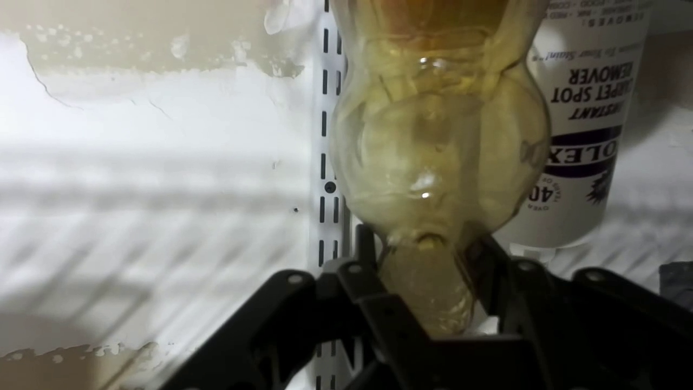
Which sits further from the lens, the bottle @ (438, 146) or the point at (611, 158)?
A. the point at (611, 158)
B. the bottle @ (438, 146)
A. the point at (611, 158)

What's the range from the camera to the point at (530, 129)?
A. 5 in
B. 4 in
C. 3 in
A. 5 in

what depth is the point at (558, 264) at
A. 5 in
B. 14 in
C. 8 in
D. 23 in
B. 14 in

Which is at less depth: the point at (417, 26) or the point at (129, 19)?
A. the point at (417, 26)
B. the point at (129, 19)
A. the point at (417, 26)

I need to know: is the point at (385, 43) over 9 in from the camera?
A. No
B. Yes
A. No

what's the real distance the point at (611, 158) to the point at (530, 129)
A. 3 in
B. 5 in
B. 5 in

